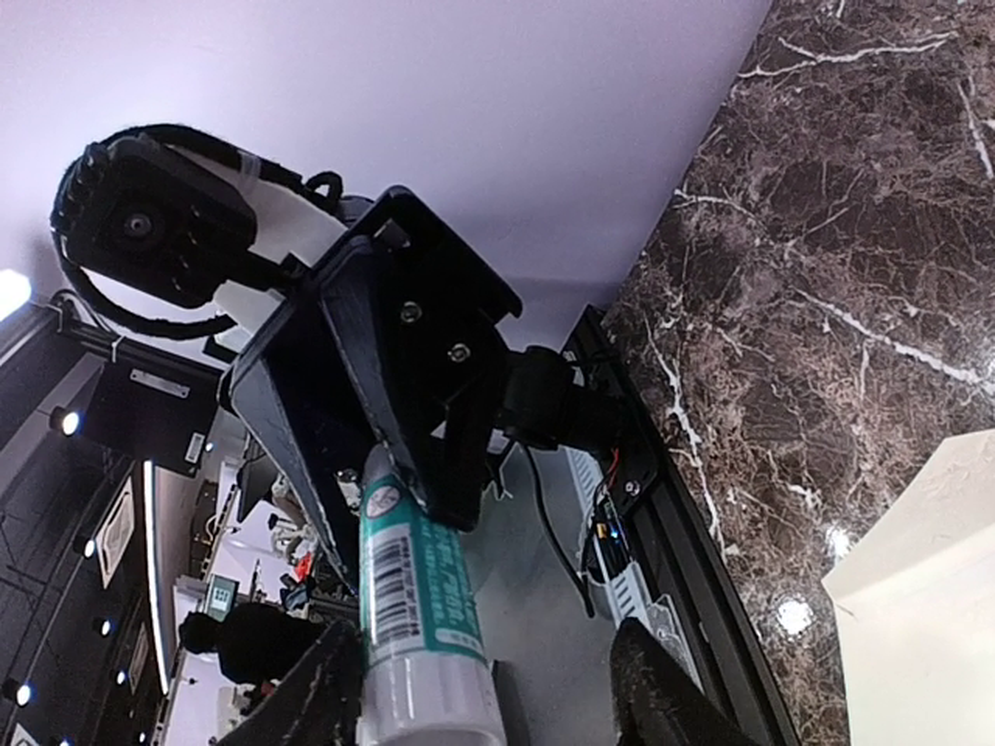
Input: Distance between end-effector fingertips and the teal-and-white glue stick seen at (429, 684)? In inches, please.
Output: About 0.9 in from the teal-and-white glue stick seen at (429, 684).
